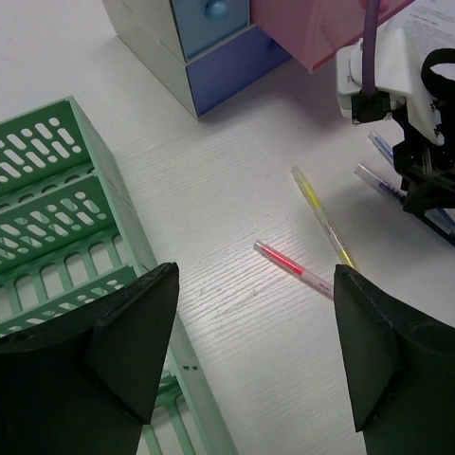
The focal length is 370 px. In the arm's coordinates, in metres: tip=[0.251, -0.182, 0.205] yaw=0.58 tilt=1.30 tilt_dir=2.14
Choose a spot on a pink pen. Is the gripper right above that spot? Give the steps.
Pink pen: pixel (307, 277)
Spot straight below the gripper: (252, 338)
Error right in the image ~ 0.050 m
Error up in the image ~ 0.054 m
Image right, in the arm's axes = (cos(yaw), sin(yaw)) = (cos(0.58), sin(0.58)) = (0.836, 0.548)
Image up, in the arm's axes = (-sin(yaw), cos(yaw)) = (-0.548, 0.836)
Move = error right * image right + error up * image up = 0.050 * (0.836, 0.548) + 0.054 * (-0.548, 0.836) = (0.012, 0.073) m
Goal = tip + move = (0.251, -0.182) + (0.012, 0.073) = (0.263, -0.109) m
Length of the move = sqrt(0.012**2 + 0.073**2) = 0.074 m
Lined up (within 0.02 m)? 0.074 >= 0.02, so no
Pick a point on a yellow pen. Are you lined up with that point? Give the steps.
Yellow pen: pixel (305, 187)
Spot straight below the gripper: (252, 338)
Error right in the image ~ 0.051 m
Error up in the image ~ 0.149 m
Image right, in the arm's axes = (cos(yaw), sin(yaw)) = (cos(0.58), sin(0.58)) = (0.836, 0.548)
Image up, in the arm's axes = (-sin(yaw), cos(yaw)) = (-0.548, 0.836)
Move = error right * image right + error up * image up = 0.051 * (0.836, 0.548) + 0.149 * (-0.548, 0.836) = (-0.039, 0.153) m
Goal = tip + move = (0.251, -0.182) + (-0.039, 0.153) = (0.212, -0.029) m
Length of the move = sqrt((-0.039)**2 + 0.153**2) = 0.158 m
Lined up (within 0.02 m)? 0.158 >= 0.02, so no
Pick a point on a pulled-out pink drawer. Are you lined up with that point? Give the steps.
Pulled-out pink drawer: pixel (311, 28)
Spot straight below the gripper: (252, 338)
Error right in the image ~ 0.041 m
Error up in the image ~ 0.223 m
Image right, in the arm's axes = (cos(yaw), sin(yaw)) = (cos(0.58), sin(0.58)) = (0.836, 0.548)
Image up, in the arm's axes = (-sin(yaw), cos(yaw)) = (-0.548, 0.836)
Move = error right * image right + error up * image up = 0.041 * (0.836, 0.548) + 0.223 * (-0.548, 0.836) = (-0.088, 0.209) m
Goal = tip + move = (0.251, -0.182) + (-0.088, 0.209) = (0.163, 0.027) m
Length of the move = sqrt((-0.088)**2 + 0.209**2) = 0.227 m
Lined up (within 0.02 m)? 0.227 >= 0.02, so no
